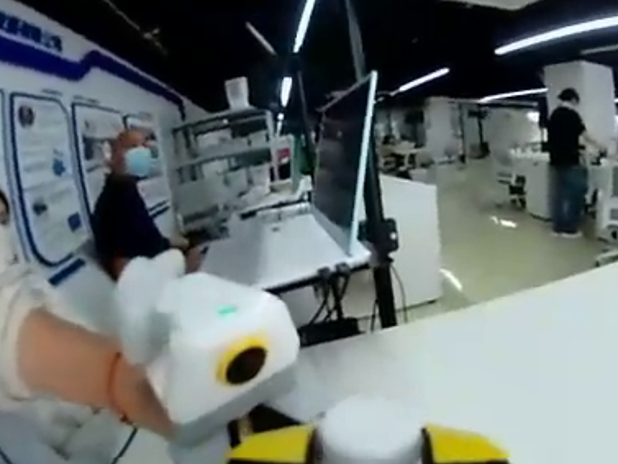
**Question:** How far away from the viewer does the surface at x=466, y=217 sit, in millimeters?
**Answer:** about 3886 mm

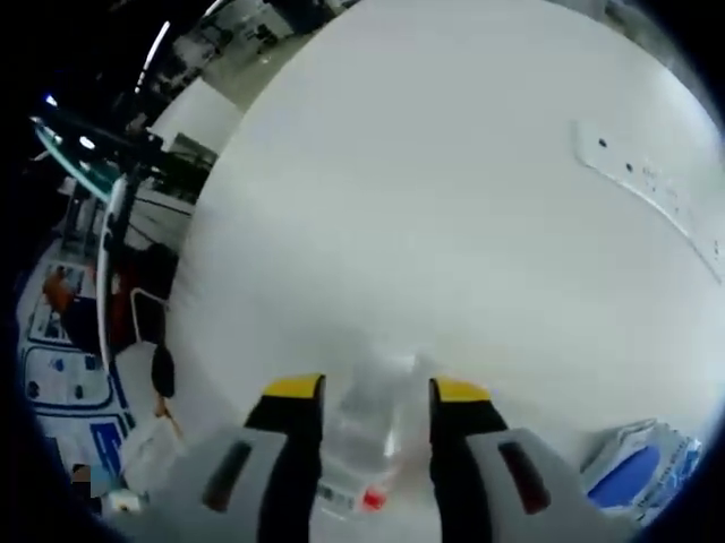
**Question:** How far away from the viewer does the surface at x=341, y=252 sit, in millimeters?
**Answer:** about 179 mm

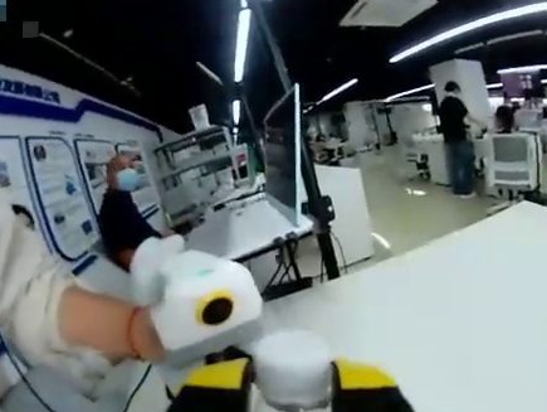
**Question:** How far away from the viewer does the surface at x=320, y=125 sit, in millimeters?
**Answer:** about 5346 mm

